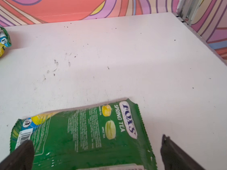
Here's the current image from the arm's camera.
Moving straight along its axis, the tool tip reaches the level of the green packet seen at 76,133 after 0.038 m.
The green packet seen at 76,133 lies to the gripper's left.
